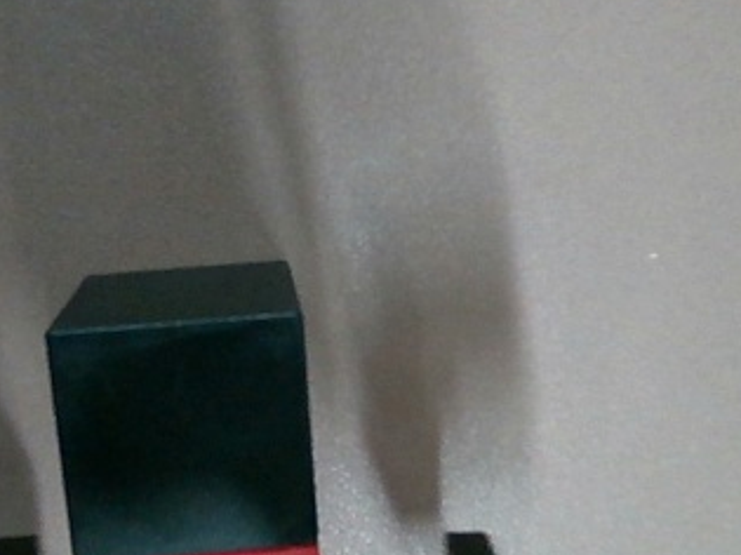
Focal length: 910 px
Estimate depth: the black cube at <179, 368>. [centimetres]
11.7 cm
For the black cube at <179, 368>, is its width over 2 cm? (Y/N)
Y
